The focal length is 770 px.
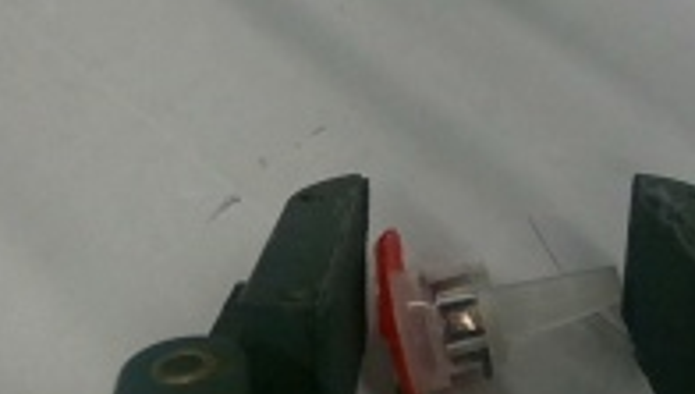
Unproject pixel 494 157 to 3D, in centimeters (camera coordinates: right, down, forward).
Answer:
(2.4, -0.6, 12.1)

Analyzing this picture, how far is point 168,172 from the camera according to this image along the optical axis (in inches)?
5.06

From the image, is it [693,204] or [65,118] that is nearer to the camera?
[693,204]

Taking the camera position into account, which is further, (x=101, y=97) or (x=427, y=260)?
(x=101, y=97)

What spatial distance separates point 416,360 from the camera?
3.89 inches

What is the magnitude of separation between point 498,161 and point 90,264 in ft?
0.22

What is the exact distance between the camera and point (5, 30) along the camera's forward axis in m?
0.14

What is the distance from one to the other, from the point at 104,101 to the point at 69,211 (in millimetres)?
20

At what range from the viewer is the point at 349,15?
0.13 m

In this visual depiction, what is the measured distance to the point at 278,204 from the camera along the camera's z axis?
0.12 metres

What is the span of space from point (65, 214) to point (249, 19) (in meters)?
0.04

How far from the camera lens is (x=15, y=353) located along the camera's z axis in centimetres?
12.1

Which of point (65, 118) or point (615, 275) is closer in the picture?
point (615, 275)

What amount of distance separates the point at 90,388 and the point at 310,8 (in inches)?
2.80

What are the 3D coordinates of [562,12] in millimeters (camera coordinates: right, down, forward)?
(37, -31, 128)

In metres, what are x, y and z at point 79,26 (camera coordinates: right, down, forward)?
(-0.047, -0.030, 0.142)

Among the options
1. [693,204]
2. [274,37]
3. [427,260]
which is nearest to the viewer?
[693,204]

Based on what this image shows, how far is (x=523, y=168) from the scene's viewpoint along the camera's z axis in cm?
11.9

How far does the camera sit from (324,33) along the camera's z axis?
0.13 metres

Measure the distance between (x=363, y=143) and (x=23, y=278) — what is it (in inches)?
2.25

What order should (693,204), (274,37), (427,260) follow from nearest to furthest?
(693,204), (427,260), (274,37)

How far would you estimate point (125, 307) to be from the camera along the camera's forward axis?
4.77 inches
